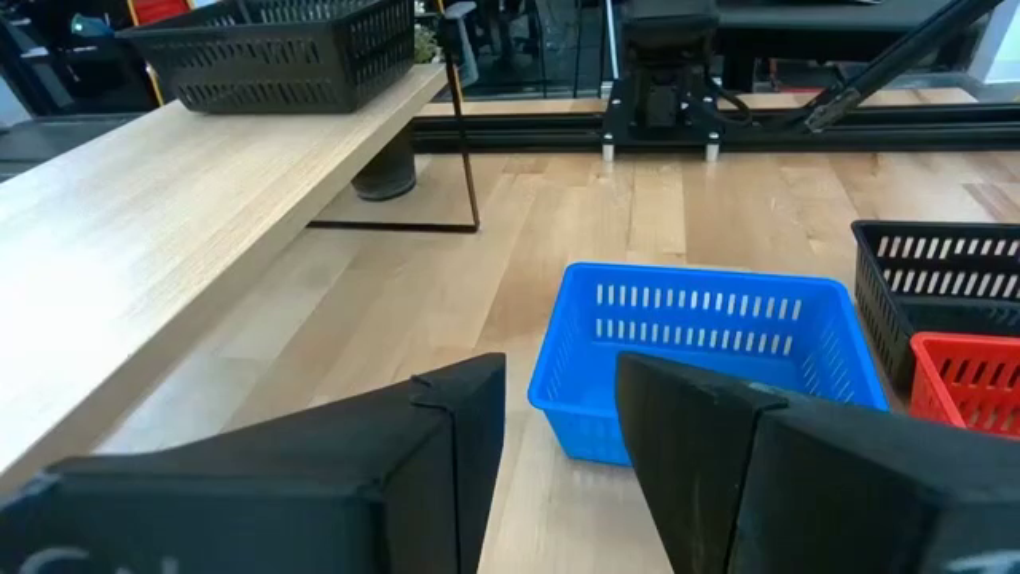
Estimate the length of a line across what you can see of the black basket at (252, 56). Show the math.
True size: about 17.6 cm
Opposite edges: (142, 56), (413, 56)
Size in the image = 413 - 142 = 271 px
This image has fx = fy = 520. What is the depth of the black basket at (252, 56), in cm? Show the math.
Distance from the camera = focal length * true size / size in the image = 520 * 17.6 / 271 = 33.8 cm
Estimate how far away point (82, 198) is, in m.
0.26
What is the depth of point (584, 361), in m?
0.33
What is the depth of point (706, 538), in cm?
7.4
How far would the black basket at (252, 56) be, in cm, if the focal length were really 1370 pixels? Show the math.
Distance from the camera = focal length * true size / size in the image = 1370 * 17.6 / 271 = 89.0 cm
